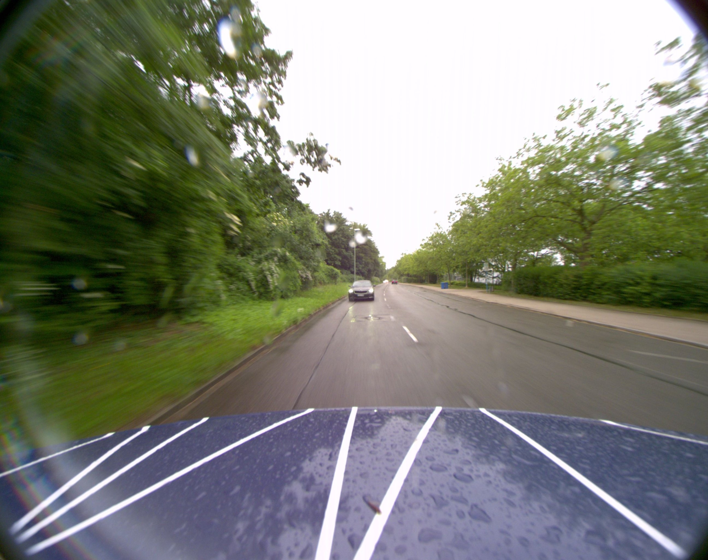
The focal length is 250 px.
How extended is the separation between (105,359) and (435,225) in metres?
48.9

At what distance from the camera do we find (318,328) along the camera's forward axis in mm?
8713

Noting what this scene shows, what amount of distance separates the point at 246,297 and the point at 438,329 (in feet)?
27.1

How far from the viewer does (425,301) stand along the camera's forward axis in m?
19.4

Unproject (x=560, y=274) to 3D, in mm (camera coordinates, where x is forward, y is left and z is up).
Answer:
(16259, -13431, 552)

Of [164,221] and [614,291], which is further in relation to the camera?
[614,291]

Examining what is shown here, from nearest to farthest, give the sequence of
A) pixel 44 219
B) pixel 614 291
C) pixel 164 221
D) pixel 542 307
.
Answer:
pixel 44 219, pixel 164 221, pixel 614 291, pixel 542 307

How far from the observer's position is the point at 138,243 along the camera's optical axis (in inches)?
191

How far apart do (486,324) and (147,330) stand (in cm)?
1061

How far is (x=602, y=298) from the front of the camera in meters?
14.0

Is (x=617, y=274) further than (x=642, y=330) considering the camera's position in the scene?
Yes

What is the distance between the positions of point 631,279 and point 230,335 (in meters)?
17.6

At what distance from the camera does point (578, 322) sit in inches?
400

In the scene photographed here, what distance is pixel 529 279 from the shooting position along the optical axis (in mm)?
21837

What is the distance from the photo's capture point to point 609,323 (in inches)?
382

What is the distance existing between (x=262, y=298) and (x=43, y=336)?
341 inches

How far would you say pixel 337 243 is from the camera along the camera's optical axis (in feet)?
168

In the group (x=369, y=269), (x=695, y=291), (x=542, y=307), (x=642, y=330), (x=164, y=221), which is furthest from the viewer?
(x=369, y=269)

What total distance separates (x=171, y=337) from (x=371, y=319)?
7047 mm

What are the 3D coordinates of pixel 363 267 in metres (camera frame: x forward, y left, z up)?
(58.41, -1.95, 3.52)

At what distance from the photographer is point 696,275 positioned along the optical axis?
9.76 metres

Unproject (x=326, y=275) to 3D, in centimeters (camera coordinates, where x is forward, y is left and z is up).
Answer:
(3697, 434, 113)

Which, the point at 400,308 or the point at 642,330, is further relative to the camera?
the point at 400,308
